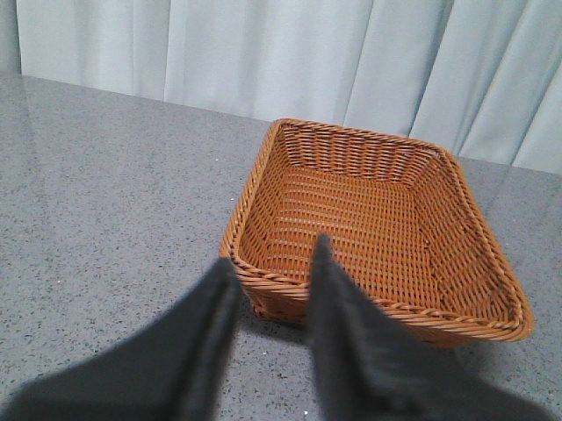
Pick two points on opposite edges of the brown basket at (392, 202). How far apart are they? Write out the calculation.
Actual size ≈ 24.5 cm
Edges: (234, 211), (502, 253)
Apparent size = √((502 - 234)² + (253 - 211)²) = 271 px
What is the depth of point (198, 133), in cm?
66.9
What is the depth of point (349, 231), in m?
0.481
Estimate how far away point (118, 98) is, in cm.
74.2
